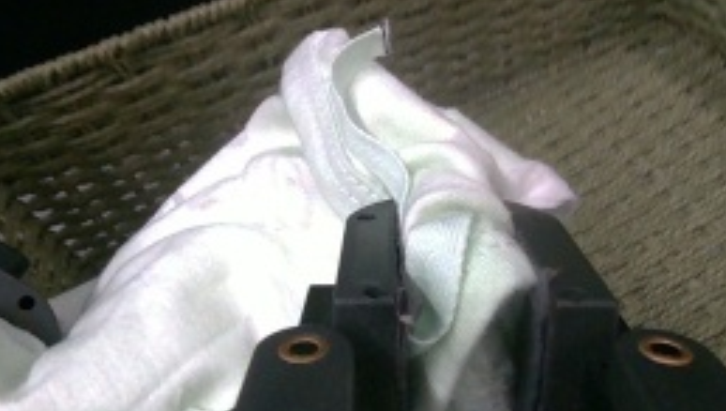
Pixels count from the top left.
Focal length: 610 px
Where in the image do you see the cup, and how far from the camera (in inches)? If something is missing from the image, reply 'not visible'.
not visible
which of pixel (476, 201) and the cloth near (215, 266) does the camera see from farther away
Use a full sentence. If something is missing from the image, reply 'not visible'.
Between pixel (476, 201) and the cloth near (215, 266), the one lying at greater depth is the cloth near (215, 266).
Give me the range from the camera to pixel (206, 285). [inches] Roughly is fine. Use a full sentence.
The distance from the camera to pixel (206, 285) comes out to 4 inches.
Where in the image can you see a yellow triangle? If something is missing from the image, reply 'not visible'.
not visible
Between pixel (260, 403) and pixel (209, 384), how far is it (inches)? Roughly is fine. Use a full sentence.
The Euclidean distance from pixel (209, 384) to pixel (260, 403) measures 2 inches.
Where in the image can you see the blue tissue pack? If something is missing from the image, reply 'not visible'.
not visible
